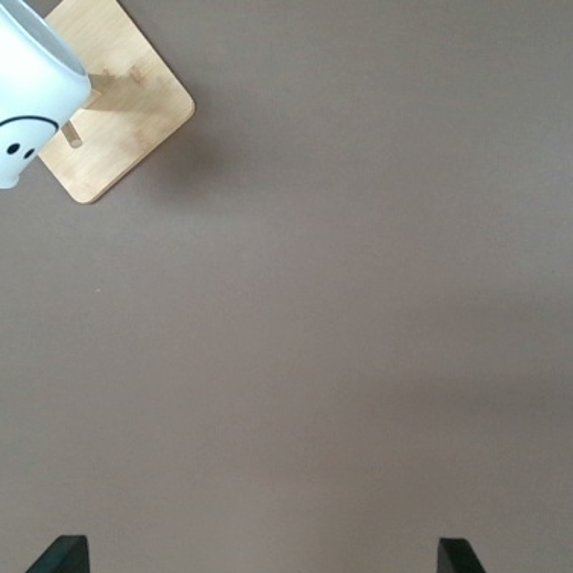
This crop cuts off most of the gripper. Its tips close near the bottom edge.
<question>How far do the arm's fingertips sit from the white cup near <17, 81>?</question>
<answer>about 0.311 metres</answer>
